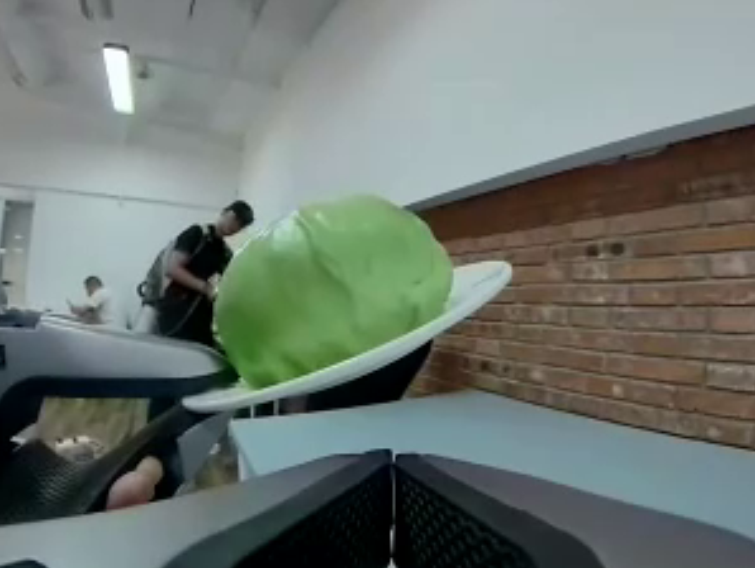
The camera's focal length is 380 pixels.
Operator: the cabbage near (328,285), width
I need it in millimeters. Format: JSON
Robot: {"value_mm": 52}
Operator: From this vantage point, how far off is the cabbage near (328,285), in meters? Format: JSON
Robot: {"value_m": 0.120}
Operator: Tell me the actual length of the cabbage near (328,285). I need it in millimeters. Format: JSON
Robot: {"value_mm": 88}
